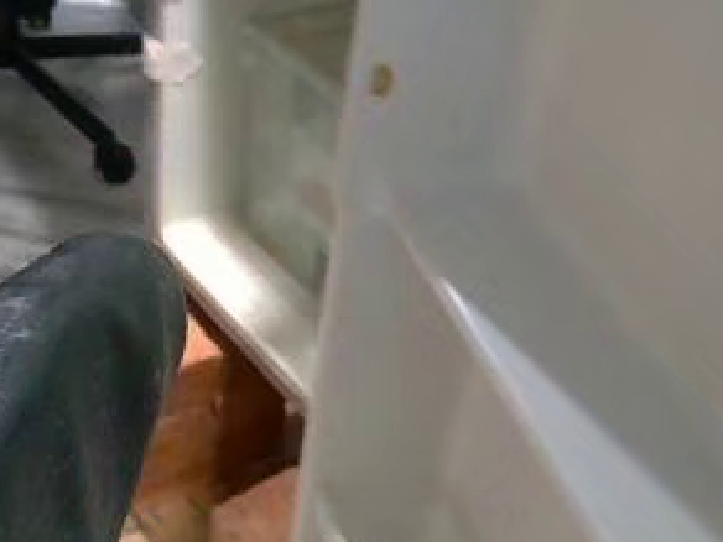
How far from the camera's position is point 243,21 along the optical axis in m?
0.906

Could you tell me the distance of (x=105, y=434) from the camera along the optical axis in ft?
0.276

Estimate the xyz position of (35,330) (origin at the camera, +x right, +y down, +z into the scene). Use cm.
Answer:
(-2.4, 0.4, 7.5)

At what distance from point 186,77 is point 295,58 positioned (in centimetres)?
10.4

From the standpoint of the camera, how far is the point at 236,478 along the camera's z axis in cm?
107.5

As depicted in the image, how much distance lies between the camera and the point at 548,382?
379mm

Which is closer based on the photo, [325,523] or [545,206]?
[545,206]

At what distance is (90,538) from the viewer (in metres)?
0.083

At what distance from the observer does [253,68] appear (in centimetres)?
92.8

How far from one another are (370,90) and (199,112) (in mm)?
520

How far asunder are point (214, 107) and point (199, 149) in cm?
4.6

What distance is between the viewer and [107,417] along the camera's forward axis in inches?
3.33

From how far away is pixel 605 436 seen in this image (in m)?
0.360

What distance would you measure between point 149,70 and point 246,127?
0.371 feet

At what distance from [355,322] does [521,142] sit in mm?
131

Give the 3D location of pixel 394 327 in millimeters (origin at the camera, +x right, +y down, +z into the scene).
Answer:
(18, 29, 518)

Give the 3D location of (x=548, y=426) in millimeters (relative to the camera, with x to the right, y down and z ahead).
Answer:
(68, 57, 362)

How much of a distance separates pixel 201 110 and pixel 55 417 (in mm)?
888

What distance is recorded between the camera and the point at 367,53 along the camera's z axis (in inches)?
17.22
